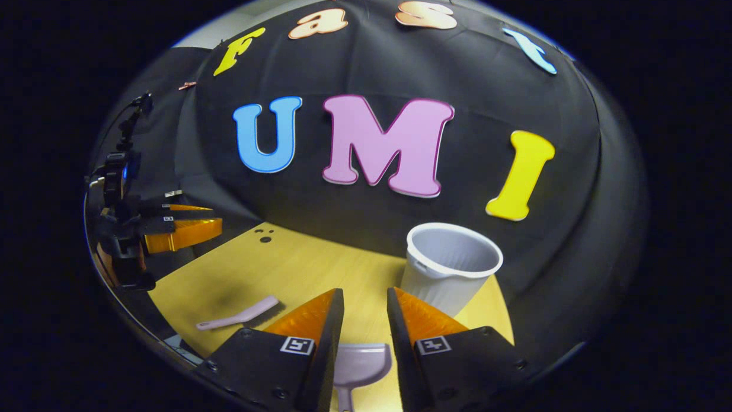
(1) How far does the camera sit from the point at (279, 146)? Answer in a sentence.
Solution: The estimated depth of the point at (279, 146) from the camera is 0.594 m.
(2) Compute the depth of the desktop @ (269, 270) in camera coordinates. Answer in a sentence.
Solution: Along the camera's viewing axis, the desktop @ (269, 270) is 0.608 m out.
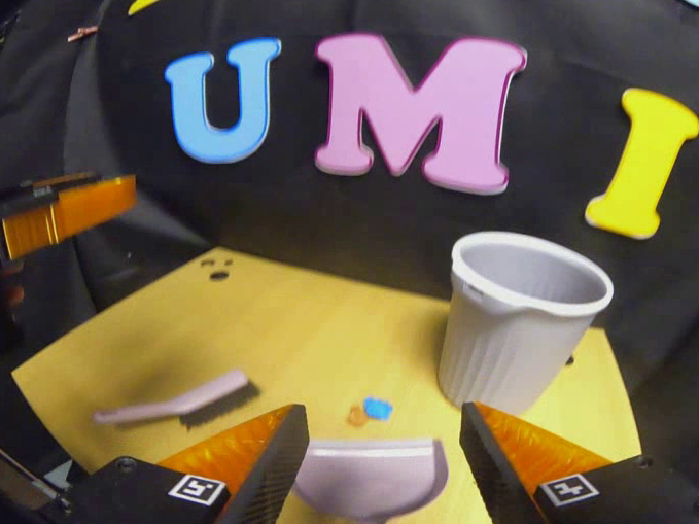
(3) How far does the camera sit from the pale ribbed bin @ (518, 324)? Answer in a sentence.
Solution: The estimated depth of the pale ribbed bin @ (518, 324) from the camera is 0.310 m.
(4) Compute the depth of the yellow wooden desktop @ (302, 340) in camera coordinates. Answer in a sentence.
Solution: Along the camera's viewing axis, the yellow wooden desktop @ (302, 340) is 0.647 m out.
